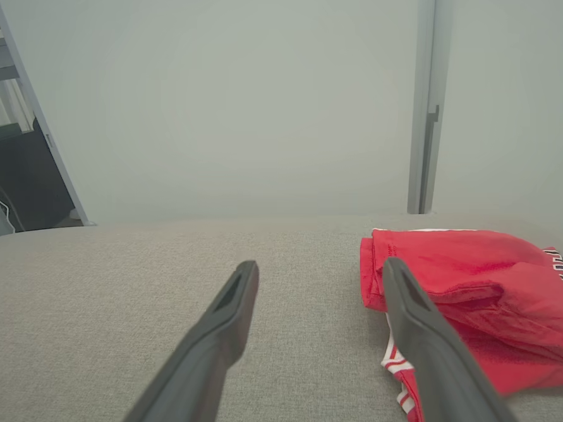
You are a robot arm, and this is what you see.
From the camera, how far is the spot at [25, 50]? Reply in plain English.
Looking through the camera, the spot at [25, 50] is about 31.8 inches away.
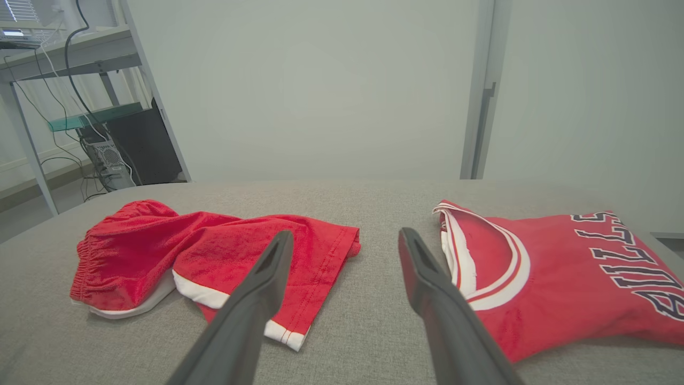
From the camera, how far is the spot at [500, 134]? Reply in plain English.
Looking through the camera, the spot at [500, 134] is about 27.6 inches away.
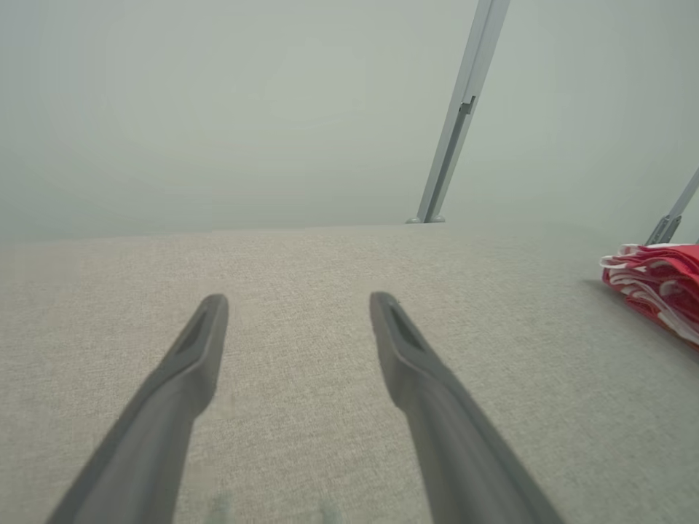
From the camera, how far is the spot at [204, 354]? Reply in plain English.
Looking through the camera, the spot at [204, 354] is about 2.9 inches away.
